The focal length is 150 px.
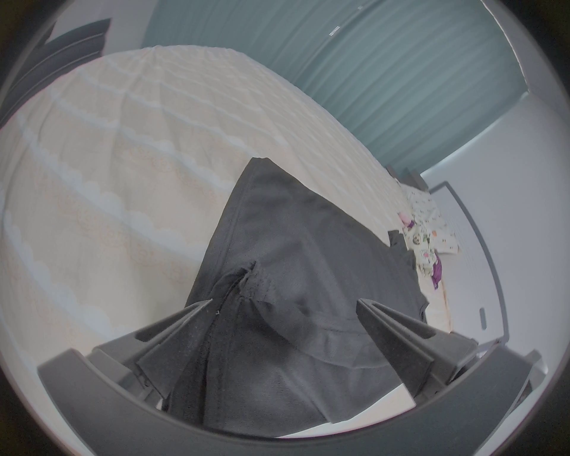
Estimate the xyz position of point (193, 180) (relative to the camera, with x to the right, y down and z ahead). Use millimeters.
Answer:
(-87, -46, 133)

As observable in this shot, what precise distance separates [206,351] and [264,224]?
0.117 m

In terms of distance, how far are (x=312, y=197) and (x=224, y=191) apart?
0.411 feet

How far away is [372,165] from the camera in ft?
2.527

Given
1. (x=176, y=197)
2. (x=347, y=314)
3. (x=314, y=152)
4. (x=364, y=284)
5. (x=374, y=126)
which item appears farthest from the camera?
(x=374, y=126)

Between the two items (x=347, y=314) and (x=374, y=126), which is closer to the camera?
(x=347, y=314)

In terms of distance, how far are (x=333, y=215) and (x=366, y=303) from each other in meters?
0.171

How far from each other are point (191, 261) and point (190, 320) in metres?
0.052

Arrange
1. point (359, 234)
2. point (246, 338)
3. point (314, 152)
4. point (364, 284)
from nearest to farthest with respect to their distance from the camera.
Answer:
point (246, 338) < point (364, 284) < point (359, 234) < point (314, 152)

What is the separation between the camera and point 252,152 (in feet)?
0.656

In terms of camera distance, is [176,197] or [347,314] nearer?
[176,197]

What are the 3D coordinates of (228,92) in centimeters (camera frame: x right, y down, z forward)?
(-12.1, -29.7, 25.7)

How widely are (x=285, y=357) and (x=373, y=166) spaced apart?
94.8 cm

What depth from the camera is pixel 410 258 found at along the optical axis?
15.98 inches

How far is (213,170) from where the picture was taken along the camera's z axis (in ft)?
0.495

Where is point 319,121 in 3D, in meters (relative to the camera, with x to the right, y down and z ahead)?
(0.142, -0.427, 0.534)

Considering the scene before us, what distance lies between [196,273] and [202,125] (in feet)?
0.628

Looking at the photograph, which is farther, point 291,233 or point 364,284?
point 364,284

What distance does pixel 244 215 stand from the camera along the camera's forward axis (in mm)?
144

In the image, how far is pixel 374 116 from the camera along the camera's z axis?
41.92 inches

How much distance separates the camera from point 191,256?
0.355 ft

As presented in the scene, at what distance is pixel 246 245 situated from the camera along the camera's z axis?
0.132m

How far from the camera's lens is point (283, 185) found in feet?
0.631
